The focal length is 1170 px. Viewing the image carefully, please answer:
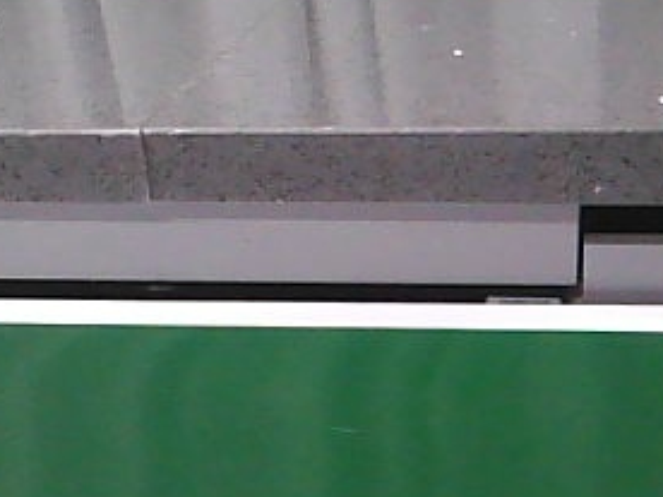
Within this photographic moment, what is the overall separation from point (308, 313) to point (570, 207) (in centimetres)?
14.4

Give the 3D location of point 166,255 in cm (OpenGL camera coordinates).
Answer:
(-8.7, -0.4, -63.1)

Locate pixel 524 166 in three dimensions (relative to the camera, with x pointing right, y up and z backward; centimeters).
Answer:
(9.3, 3.9, -56.5)

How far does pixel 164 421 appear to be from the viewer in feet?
1.26

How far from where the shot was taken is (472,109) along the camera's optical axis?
0.59 meters

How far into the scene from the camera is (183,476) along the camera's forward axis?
0.35 m

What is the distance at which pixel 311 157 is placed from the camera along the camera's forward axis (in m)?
0.58

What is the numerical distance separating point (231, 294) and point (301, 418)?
259 millimetres

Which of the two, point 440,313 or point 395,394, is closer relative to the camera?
point 395,394

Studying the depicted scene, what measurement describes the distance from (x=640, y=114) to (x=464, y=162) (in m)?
0.09

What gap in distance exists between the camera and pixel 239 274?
627mm

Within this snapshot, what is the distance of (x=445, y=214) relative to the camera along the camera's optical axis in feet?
1.94

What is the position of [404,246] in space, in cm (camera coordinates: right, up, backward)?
(3.8, 0.1, -60.1)

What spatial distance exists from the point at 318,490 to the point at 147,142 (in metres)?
0.30

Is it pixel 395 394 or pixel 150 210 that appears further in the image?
pixel 150 210

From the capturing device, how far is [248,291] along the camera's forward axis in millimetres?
629

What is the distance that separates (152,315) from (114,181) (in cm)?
7.2

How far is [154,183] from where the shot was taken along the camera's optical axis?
60.1 cm

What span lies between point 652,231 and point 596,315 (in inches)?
1.96

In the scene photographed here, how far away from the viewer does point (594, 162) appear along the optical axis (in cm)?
55.8
